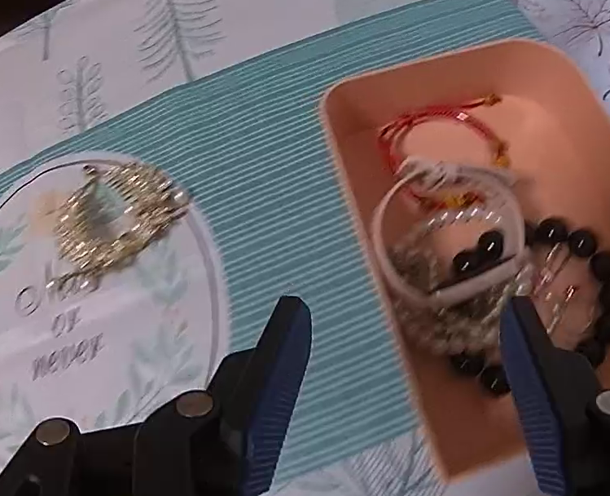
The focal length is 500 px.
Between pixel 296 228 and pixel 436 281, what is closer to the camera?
pixel 436 281

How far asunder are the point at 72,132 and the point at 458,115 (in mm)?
243

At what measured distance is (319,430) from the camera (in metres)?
0.215

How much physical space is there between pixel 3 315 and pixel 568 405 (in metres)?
0.295

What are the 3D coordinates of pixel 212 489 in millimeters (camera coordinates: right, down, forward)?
(-16, 38, 72)

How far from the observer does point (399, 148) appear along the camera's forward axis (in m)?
0.254

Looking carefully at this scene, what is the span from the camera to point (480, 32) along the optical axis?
0.910 ft

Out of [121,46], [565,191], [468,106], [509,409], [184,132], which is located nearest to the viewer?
[509,409]

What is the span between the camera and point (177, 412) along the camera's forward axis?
3.29 inches

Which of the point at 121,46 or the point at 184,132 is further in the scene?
the point at 121,46

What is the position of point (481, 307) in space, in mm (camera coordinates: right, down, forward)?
(72, 26, 197)

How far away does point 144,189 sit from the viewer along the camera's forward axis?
271mm

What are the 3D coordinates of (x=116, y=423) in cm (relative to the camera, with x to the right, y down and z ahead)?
(-9.8, 9.0, 23.1)

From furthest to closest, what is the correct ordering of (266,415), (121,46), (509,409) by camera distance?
(121,46) > (509,409) > (266,415)

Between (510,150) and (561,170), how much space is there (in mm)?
30

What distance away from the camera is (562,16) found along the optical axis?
420 mm

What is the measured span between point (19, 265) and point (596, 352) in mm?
314

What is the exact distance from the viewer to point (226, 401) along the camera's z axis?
0.286ft

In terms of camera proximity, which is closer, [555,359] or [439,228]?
[555,359]

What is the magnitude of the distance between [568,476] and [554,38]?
51.0cm

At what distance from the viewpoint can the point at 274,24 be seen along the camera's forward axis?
0.305 meters

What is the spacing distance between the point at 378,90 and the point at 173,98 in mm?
134

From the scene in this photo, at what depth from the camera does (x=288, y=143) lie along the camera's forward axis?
10.62 inches
